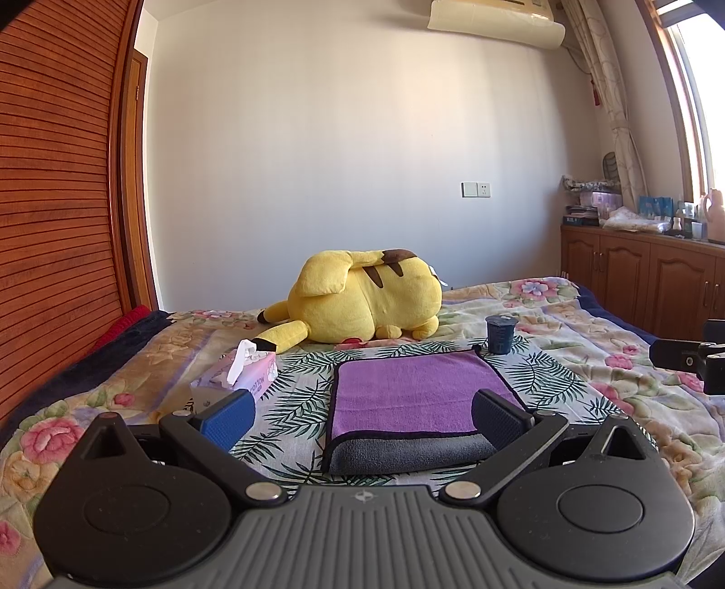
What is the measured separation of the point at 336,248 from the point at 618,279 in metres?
1.451

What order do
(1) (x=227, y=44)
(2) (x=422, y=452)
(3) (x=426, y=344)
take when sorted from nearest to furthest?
(2) (x=422, y=452), (3) (x=426, y=344), (1) (x=227, y=44)

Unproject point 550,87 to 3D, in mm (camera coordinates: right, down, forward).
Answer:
(1138, -1398, 1494)

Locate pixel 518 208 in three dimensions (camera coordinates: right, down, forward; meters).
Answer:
(0.862, -0.598, 1.706)

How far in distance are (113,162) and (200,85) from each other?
1175 millimetres

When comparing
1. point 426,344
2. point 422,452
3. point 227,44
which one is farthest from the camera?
point 227,44

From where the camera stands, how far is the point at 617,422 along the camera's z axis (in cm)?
7.5

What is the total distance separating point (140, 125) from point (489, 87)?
2014 millimetres

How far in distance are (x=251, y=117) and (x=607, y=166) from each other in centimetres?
212.0

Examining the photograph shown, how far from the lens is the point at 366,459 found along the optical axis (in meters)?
0.329

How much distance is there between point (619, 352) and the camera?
600 mm

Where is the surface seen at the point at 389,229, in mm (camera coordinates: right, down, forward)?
(121, -442, 1721)

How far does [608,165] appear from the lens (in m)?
1.533

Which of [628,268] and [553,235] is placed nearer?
[628,268]

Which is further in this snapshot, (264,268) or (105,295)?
(264,268)

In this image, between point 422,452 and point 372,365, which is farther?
point 372,365

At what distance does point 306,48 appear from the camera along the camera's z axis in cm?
141.3

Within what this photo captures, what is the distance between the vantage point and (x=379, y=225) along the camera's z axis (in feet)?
5.624

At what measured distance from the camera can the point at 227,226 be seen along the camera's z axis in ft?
5.472

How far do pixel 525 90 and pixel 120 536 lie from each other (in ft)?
7.346

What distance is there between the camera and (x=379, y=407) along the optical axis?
46.6 cm

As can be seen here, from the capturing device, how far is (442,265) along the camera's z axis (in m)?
1.785

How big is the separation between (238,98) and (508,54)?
1.599 metres
